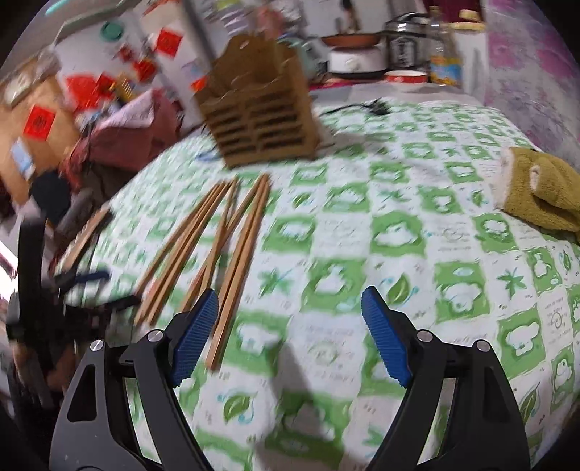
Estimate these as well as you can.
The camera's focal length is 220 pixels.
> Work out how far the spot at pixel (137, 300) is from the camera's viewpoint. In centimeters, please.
Roughly 18.1 centimeters from the viewpoint.
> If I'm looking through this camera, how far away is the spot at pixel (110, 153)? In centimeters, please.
Roughly 112.8 centimeters from the viewpoint.
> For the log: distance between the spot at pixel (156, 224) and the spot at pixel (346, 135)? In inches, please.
About 12.2 inches.
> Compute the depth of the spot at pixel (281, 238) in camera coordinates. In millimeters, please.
196 millimeters.
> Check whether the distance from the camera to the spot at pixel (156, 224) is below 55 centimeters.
yes
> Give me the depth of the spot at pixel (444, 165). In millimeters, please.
Close to 206 millimeters.
